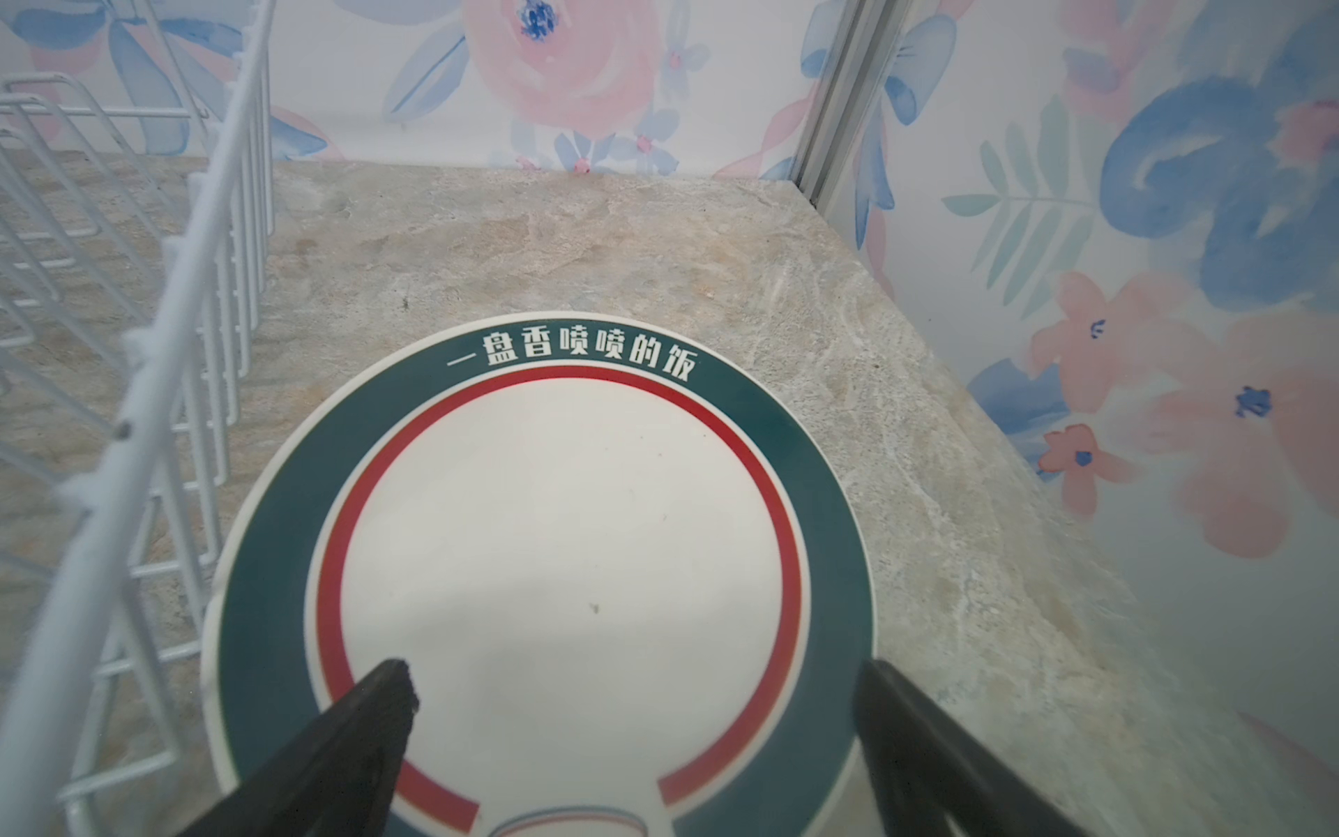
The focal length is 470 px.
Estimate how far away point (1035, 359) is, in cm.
28.5
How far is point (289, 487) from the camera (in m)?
0.139
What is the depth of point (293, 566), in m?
0.128
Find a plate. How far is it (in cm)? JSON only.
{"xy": [566, 552], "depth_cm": 15.1}
